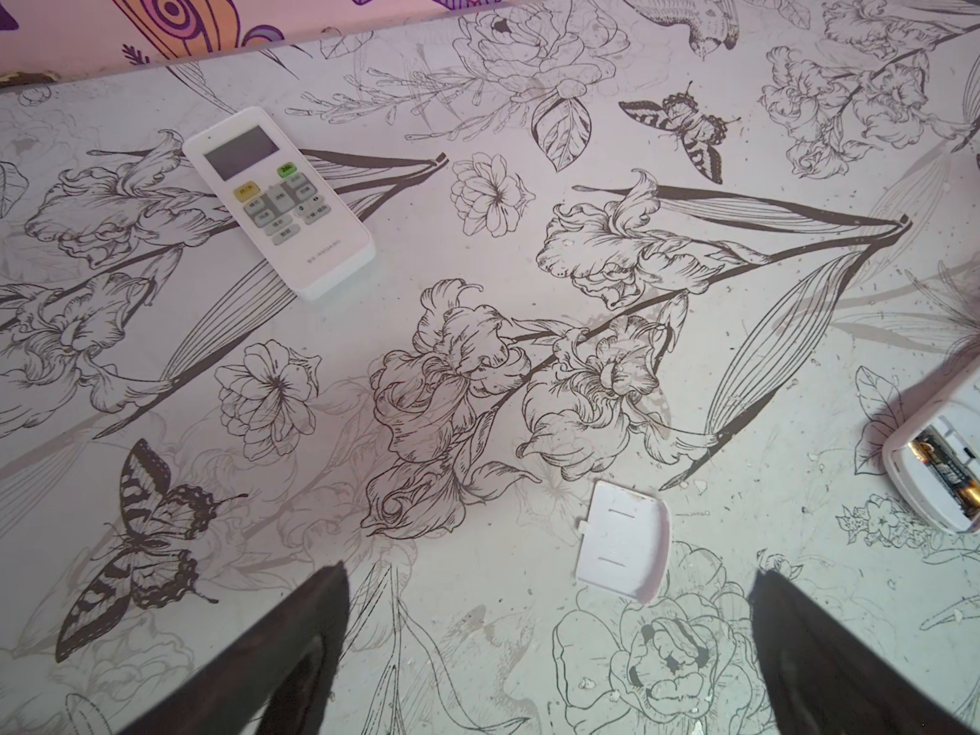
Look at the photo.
[INFO] the loose white cover at pixel (621, 550) L-R distance from jaws: 4 centimeters right
[INFO] jaw tip to the black-and-gold battery at pixel (956, 473) distance: 26 centimeters
[INFO] the loose white cover at pixel (621, 550) approach depth from the jaw tips: 9 centimeters
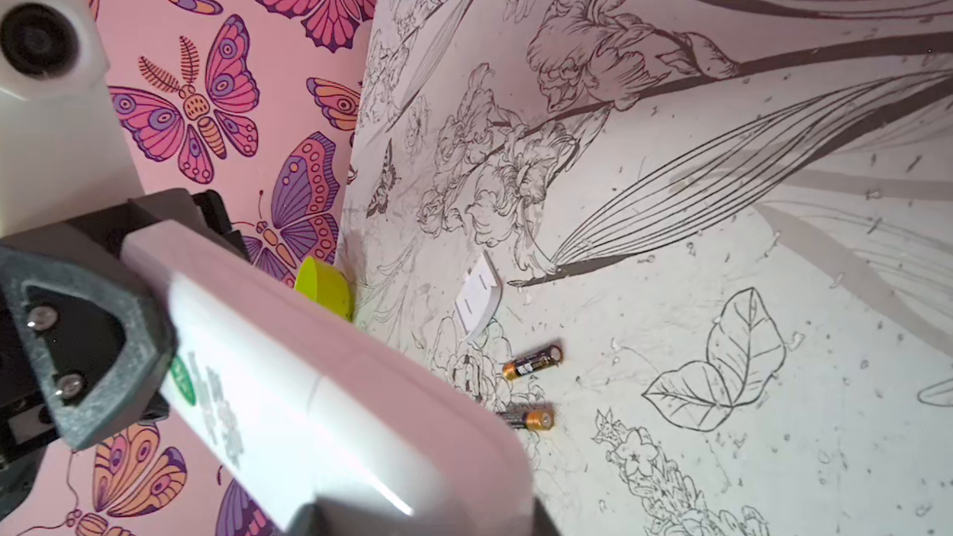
[INFO] the batteries at pixel (530, 362) L-R distance from jaws: 7 centimeters right
[INFO] the batteries at pixel (530, 362) approach depth from the jaw tips: 17 centimeters
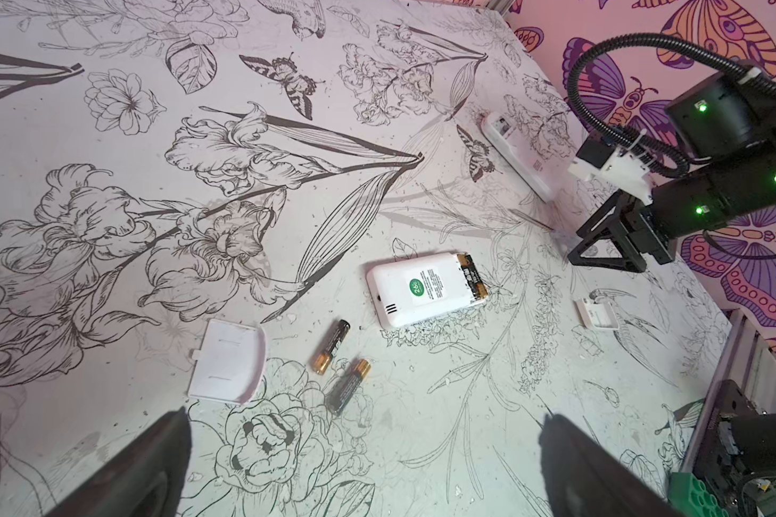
[INFO] the remote control at pixel (417, 289) L-R distance from jaws: 5 centimeters right
[INFO] the detached white cover at pixel (229, 361) approach depth from the jaw tips: 12 centimeters
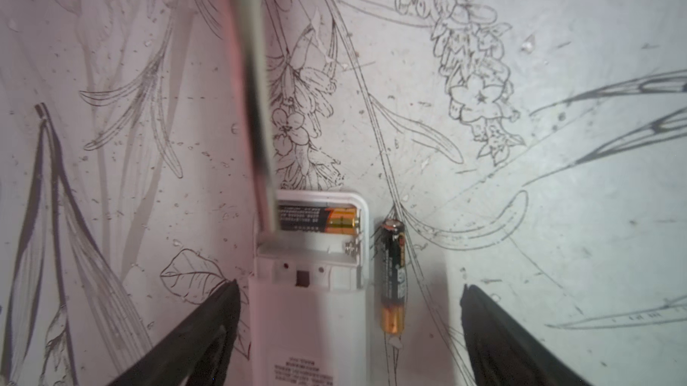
[INFO] the batteries at pixel (394, 274) L-R distance from jaws: 2 centimeters right
[INFO] the batteries at pixel (394, 274) approach depth from the jaw tips: 1 centimeter
